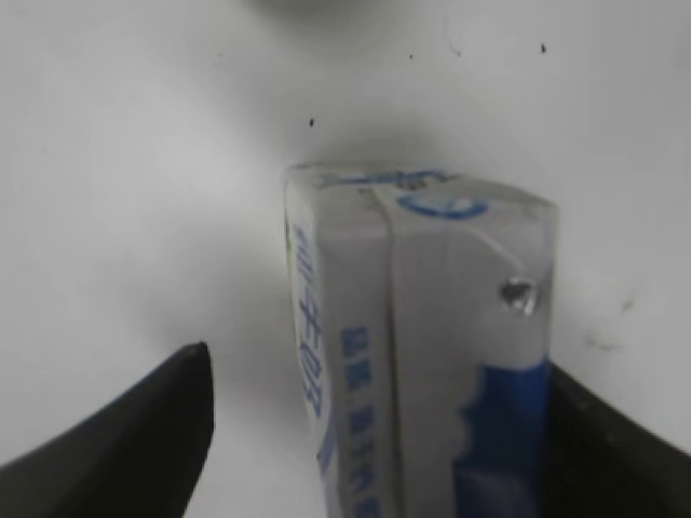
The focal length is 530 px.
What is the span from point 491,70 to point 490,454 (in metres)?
0.134

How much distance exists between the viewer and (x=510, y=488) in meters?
0.086

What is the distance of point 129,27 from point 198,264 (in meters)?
0.075

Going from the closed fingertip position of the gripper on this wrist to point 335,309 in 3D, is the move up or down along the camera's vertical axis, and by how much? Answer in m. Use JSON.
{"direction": "up", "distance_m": 0.023}

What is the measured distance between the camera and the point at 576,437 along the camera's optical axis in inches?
3.34

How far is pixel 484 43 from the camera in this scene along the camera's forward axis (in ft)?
0.579

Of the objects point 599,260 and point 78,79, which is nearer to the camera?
point 78,79

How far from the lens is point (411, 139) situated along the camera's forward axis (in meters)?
0.179

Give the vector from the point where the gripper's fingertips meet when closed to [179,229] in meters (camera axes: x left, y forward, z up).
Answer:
(0.058, 0.054, 0.037)

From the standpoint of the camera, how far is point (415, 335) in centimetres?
7.9

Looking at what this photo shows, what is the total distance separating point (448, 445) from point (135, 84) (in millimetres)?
139

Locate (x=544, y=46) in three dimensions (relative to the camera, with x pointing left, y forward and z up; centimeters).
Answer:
(-6.6, 18.0, 6.6)

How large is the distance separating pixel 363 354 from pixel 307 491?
144 mm

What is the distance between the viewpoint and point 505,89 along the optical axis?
0.180 metres

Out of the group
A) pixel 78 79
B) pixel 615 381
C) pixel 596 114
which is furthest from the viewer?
pixel 615 381

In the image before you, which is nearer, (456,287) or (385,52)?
(456,287)

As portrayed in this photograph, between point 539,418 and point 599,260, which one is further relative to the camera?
point 599,260

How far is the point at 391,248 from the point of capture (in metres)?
0.076

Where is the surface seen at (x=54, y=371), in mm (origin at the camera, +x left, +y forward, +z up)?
(97, 177, -42)

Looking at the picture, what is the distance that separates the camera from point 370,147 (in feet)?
0.582

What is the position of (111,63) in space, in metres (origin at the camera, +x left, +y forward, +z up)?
(0.072, 0.161, 0.055)

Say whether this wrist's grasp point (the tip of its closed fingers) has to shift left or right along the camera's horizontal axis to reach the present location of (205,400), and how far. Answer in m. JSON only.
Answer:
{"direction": "left", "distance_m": 0.033}

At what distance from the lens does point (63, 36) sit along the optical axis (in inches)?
6.22

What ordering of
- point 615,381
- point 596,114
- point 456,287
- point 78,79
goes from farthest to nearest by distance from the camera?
point 615,381
point 596,114
point 78,79
point 456,287

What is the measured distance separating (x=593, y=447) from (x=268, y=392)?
130mm

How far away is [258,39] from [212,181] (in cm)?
4.7

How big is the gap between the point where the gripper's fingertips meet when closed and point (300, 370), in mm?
70
